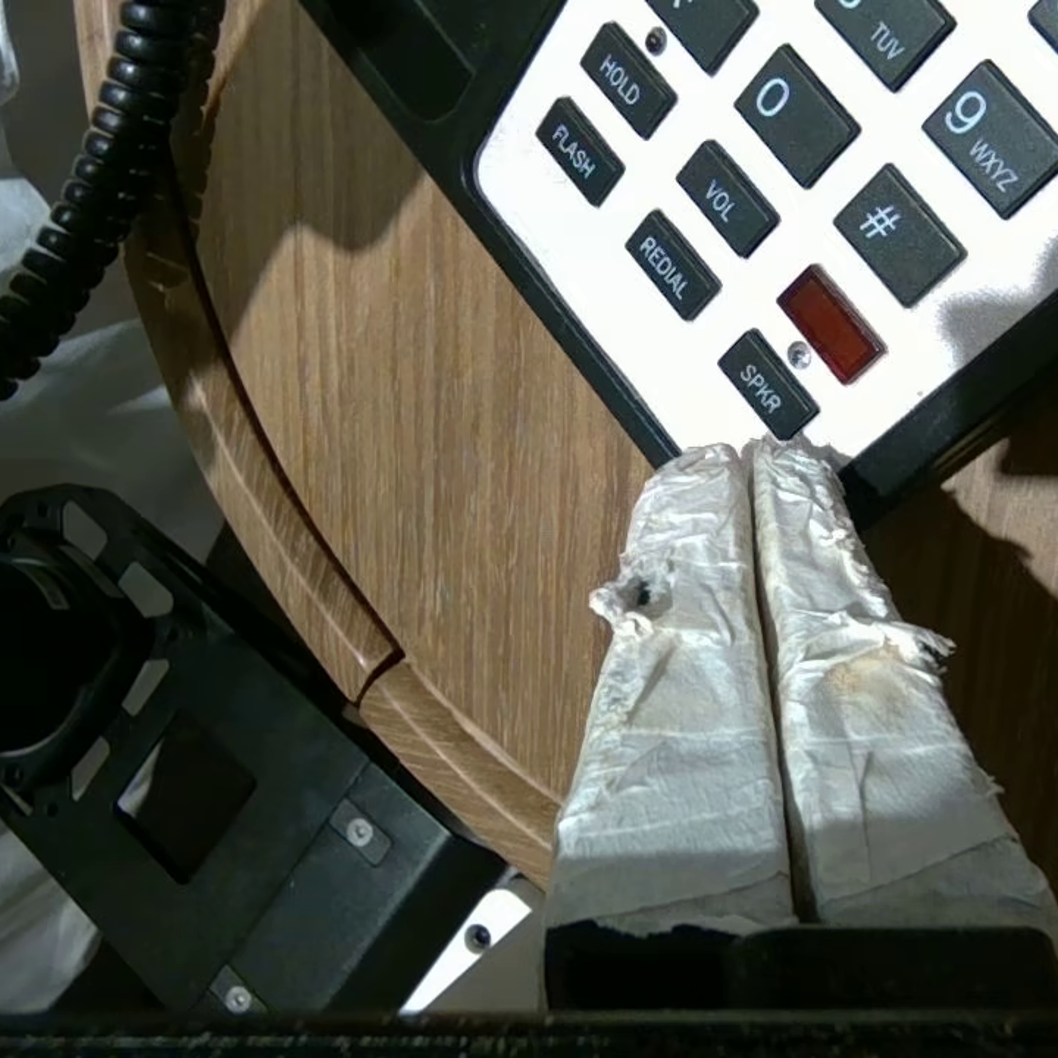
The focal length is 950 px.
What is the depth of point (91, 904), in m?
0.423
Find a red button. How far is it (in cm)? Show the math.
Location: (817, 310)
Edge pixels: (794, 282), (865, 368)
Size in pixels = sqrt((865 - 794)^2 + (368 - 282)^2) = 112 px
Real size ≈ 1.6 cm
Distance from the camera = focal length * real size / size in pixels = 950 * 1.6 / 112 = 13.6 cm
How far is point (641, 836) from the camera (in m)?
0.074
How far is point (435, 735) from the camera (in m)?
0.208
